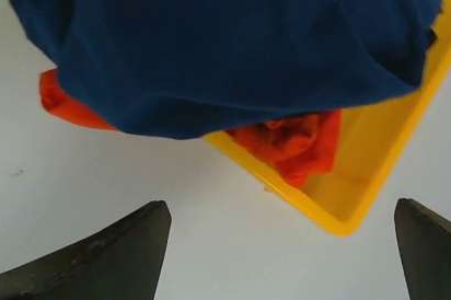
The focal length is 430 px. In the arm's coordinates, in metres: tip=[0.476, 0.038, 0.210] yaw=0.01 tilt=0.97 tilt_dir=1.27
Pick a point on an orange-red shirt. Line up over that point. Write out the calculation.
Orange-red shirt: at (287, 138)
Going straight down, the gripper lands at: (179, 184)
Gap right in the picture ≈ 0.053 m
Gap up in the picture ≈ 0.031 m
Picture right, in the arm's axes = (cos(yaw), sin(yaw)) = (cos(0.01), sin(0.01)) = (1.000, 0.010)
Picture up, in the arm's axes = (-sin(yaw), cos(yaw)) = (-0.010, 1.000)
Move = gap right · picture right + gap up · picture up = 0.053 · (1.000, 0.010) + 0.031 · (-0.010, 1.000) = (0.053, 0.032) m
Target = tip + move = (0.476, 0.038) + (0.053, 0.032) = (0.529, 0.070) m
Length of the move = √(0.053² + 0.032²) = 0.062 m
Lined up to begin with (within 0.02 m)? 0.062 ≥ 0.02, so no
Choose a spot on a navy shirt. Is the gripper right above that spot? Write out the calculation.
Navy shirt: at (216, 3)
Going straight down, the gripper lands at: (179, 184)
Gap right in the picture ≈ -0.010 m, after correcting for the viewing angle (in raw pixels, the point is right of the landing spot)
Gap up in the picture ≈ 0.086 m
Picture right, in the arm's axes = (cos(yaw), sin(yaw)) = (cos(0.01), sin(0.01)) = (1.000, 0.010)
Picture up, in the arm's axes = (-sin(yaw), cos(yaw)) = (-0.010, 1.000)
Move = gap right · picture right + gap up · picture up = -0.010 · (1.000, 0.010) + 0.086 · (-0.010, 1.000) = (-0.011, 0.086) m
Target = tip + move = (0.476, 0.038) + (-0.011, 0.086) = (0.465, 0.124) m
Length of the move = √((-0.011)² + 0.086²) = 0.087 m
Lined up (within 0.02 m)? 0.087 ≥ 0.02, so no
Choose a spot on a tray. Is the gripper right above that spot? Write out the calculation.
Tray: at (446, 60)
Going straight down, the gripper lands at: (179, 184)
Gap right in the picture ≈ 0.211 m
Gap up in the picture ≈ 0.102 m
Picture right, in the arm's axes = (cos(yaw), sin(yaw)) = (cos(0.01), sin(0.01)) = (1.000, 0.010)
Picture up, in the arm's axes = (-sin(yaw), cos(yaw)) = (-0.010, 1.000)
Move = gap right · picture right + gap up · picture up = 0.211 · (1.000, 0.010) + 0.102 · (-0.010, 1.000) = (0.210, 0.104) m
Target = tip + move = (0.476, 0.038) + (0.210, 0.104) = (0.686, 0.142) m
Length of the move = √(0.210² + 0.104²) = 0.234 m
Lined up (within 0.02 m)? 0.234 ≥ 0.02, so no
